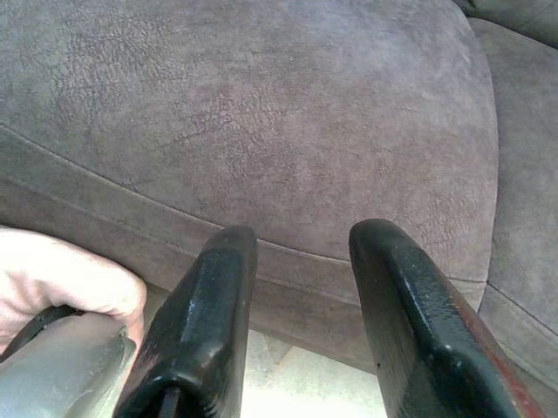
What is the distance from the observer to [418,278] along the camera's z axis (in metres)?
0.067

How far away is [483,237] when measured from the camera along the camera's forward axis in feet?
0.924

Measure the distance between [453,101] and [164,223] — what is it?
0.266m

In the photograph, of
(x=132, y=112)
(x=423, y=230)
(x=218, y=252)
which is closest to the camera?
(x=218, y=252)

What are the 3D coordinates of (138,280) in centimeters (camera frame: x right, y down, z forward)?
(-12.4, 6.9, 30.8)

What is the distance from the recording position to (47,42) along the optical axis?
22.4 cm

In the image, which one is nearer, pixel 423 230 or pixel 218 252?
pixel 218 252

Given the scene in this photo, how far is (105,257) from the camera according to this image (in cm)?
30.2

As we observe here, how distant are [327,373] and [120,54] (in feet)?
1.880

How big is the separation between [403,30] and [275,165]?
206mm

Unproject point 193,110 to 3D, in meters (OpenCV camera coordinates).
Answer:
(-0.057, -0.061, 0.235)

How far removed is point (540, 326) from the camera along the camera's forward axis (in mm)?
285

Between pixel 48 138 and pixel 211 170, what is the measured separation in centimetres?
10.6

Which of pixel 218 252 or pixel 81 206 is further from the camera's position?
pixel 81 206

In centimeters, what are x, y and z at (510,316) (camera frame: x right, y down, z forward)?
(18.8, 9.3, 28.5)

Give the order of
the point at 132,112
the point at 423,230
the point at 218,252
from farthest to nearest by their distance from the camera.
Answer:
the point at 423,230 → the point at 132,112 → the point at 218,252

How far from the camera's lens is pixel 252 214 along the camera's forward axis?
247 mm

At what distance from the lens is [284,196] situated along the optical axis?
0.806ft

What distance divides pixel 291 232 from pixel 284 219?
0.037 feet

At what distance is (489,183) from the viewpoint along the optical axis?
0.976 feet

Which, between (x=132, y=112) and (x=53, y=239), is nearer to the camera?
(x=132, y=112)

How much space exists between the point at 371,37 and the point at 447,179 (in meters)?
0.140

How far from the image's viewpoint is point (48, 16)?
22.9cm
